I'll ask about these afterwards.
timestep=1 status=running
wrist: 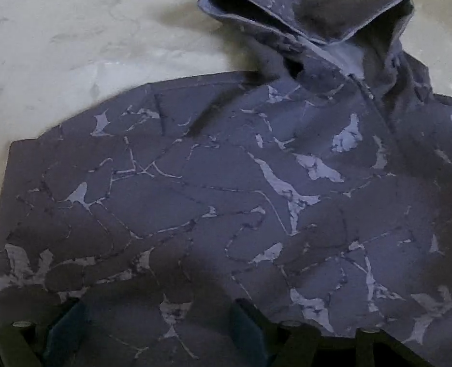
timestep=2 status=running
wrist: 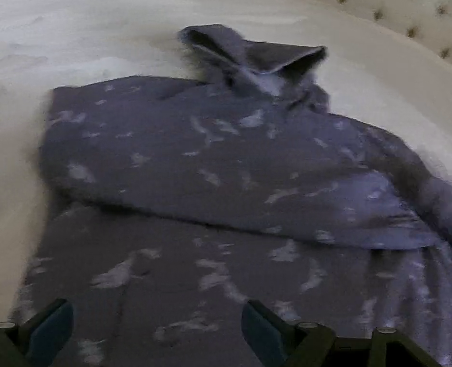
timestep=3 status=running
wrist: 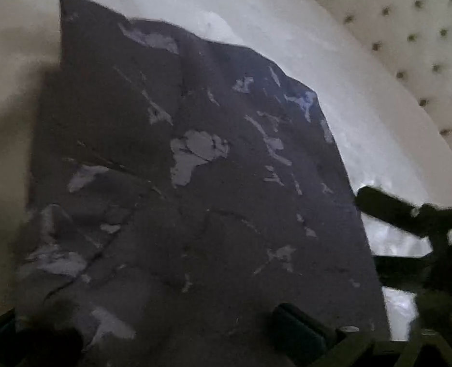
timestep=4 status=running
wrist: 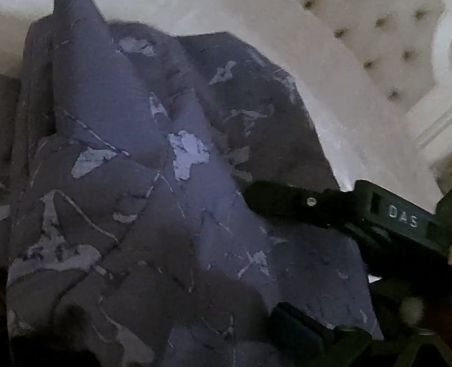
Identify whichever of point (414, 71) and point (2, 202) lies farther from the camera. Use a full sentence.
Between point (414, 71) and point (2, 202), the one lying at greater depth is point (414, 71).
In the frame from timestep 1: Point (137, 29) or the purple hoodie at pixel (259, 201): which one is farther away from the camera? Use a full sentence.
Of point (137, 29) and the purple hoodie at pixel (259, 201), the one farther from the camera is point (137, 29).
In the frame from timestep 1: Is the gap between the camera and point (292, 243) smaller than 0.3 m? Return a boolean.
True
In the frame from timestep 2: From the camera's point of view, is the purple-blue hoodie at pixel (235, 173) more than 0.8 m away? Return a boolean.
False
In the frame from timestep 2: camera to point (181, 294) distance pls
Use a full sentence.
Relative to the camera, point (181, 294) sits at a depth of 0.207 m.
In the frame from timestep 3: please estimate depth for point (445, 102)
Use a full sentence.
From where the picture was taken, point (445, 102) is about 1.322 m away.
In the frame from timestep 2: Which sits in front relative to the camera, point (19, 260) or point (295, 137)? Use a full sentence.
Of point (19, 260) and point (295, 137), the camera is closer to point (19, 260).
